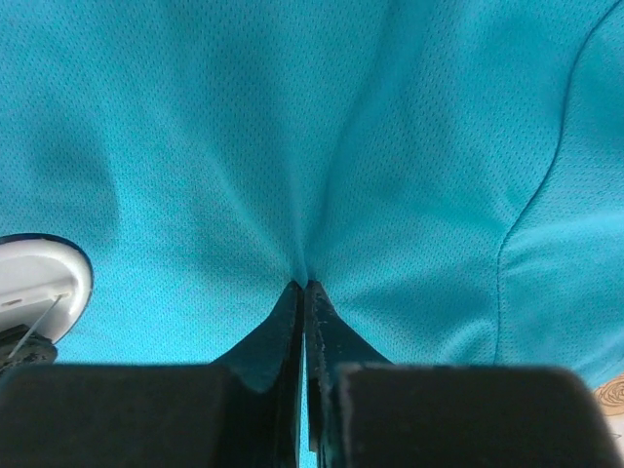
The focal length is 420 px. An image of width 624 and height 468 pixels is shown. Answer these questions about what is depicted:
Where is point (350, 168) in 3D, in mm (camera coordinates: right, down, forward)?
(12, -20, 130)

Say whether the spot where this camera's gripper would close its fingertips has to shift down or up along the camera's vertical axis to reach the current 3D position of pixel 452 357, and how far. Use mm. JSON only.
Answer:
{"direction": "down", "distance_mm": 28}

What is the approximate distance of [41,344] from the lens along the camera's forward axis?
11.4 cm

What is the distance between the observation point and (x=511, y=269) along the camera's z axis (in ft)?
0.48

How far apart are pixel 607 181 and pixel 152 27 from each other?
0.449 ft

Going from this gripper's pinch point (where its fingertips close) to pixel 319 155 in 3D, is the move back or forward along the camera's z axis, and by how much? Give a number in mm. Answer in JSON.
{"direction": "back", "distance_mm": 20}

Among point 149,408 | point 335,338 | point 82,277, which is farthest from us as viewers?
point 82,277

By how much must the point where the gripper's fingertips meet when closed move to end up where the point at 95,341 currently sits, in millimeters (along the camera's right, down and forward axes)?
(-85, 24, 19)

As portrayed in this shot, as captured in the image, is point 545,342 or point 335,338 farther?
point 545,342

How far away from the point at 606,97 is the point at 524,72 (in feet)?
0.08

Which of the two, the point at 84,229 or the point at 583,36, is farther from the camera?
the point at 84,229

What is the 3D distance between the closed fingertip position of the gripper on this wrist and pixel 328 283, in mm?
9

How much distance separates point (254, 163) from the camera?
130 millimetres

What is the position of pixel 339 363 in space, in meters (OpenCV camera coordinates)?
(0.005, 0.024, 0.078)

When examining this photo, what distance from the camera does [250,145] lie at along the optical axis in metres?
0.13

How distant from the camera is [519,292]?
0.15 meters

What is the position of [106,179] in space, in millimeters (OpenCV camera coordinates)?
(-67, -18, 136)

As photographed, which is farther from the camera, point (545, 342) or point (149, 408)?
point (545, 342)

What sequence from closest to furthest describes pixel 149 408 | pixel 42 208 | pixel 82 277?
pixel 149 408 < pixel 82 277 < pixel 42 208

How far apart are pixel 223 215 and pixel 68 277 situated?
0.05 m

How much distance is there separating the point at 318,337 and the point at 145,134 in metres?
0.08

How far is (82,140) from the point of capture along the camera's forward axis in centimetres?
12.9

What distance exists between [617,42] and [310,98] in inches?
3.21

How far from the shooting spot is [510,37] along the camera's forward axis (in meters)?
0.11

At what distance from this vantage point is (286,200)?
136 mm

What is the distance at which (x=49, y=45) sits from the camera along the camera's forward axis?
0.12 metres
